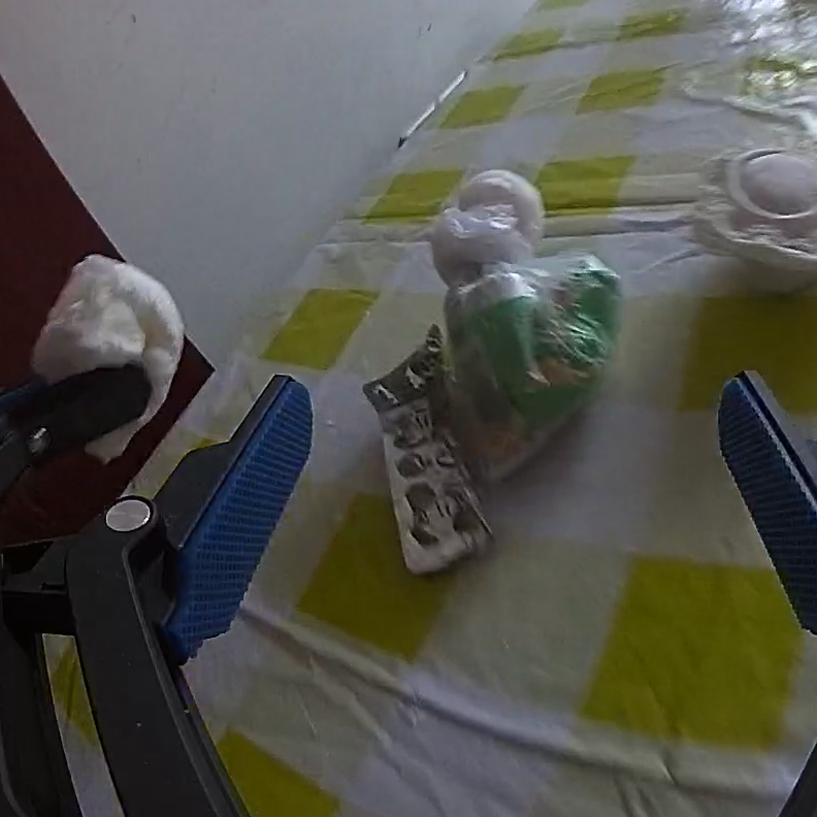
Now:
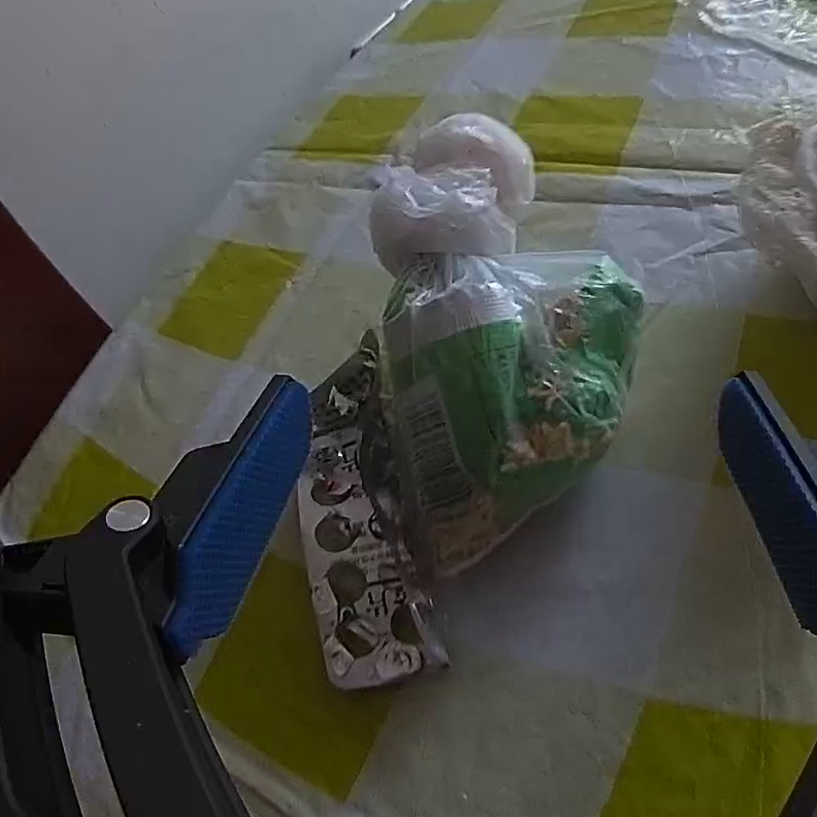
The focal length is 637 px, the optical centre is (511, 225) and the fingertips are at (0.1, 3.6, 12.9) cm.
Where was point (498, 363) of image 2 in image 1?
[519, 323]
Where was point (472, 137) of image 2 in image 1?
[497, 185]
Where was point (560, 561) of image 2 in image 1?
[570, 463]
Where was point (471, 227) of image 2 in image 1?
[500, 243]
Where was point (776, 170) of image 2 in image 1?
[712, 189]
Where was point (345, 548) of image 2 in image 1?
[419, 474]
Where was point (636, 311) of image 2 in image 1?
[614, 289]
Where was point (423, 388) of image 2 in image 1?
[471, 345]
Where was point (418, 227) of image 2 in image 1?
[463, 245]
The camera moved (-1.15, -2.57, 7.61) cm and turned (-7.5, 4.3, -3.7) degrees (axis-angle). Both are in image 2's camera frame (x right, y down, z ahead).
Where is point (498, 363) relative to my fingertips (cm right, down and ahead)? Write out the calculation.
In image 1: (519, 323)
Lens distortion: small
With the camera's turn undone = (519, 323) rotated by (7.5, -4.3, 3.7) degrees = (468, 238)
Shift in y = 238 - 363 = -125 px
Pixels from centre = 238 - 225 = 13 px
Depth = (focal length * move down - pixels from centre * move ahead) / shift = (637 * (-2.57) - 13 * 7.61) / (-125) = (-1637.09 - 98.93) / (-125) = -1736.02 / (-125) = 13.9 cm
Right of the camera = (x - centre x) * depth / focal length = (498 - 511) * 13.9 / 637 = -0.3 cm
Down from the camera = (y - centre y) * depth / focal length = (363 - 225) * 13.9 / 637 = 3.0 cm
From the fingertips = (right, down, depth) - fingertips = (-0.3, 3.0, 13.9) - (0.1, 3.6, 12.9) = (-0.4, -0.6, 1.0) cm
Would the fingertips close on that exact spot? maybe
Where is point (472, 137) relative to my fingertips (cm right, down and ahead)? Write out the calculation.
In image 1: (497, 185)
Lens distortion: small
With the camera's turn undone = (497, 185) rotated by (7.5, -4.3, 3.7) degrees = (454, 97)
Shift in y = 97 - 137 = -40 px
Pixels from centre = 97 - 225 = -128 px
Depth = (focal length * move down - pixels from centre * move ahead) / shift = (637 * (-2.57) - (-128) * 7.61) / (-40) = (-1637.09 - (-974.08)) / (-40) = -663.01 / (-40) = 16.6 cm
Right of the camera = (x - centre x) * depth / focal length = (472 - 511) * 16.6 / 637 = -1.0 cm
Down from the camera = (y - centre y) * depth / focal length = (137 - 225) * 16.6 / 637 = -2.3 cm
From the fingertips = (right, down, depth) - fingertips = (-1.0, -2.3, 16.6) - (0.1, 3.6, 12.9) = (-1.1, -5.9, 3.7) cm
Would the fingertips close on that exact spot? no
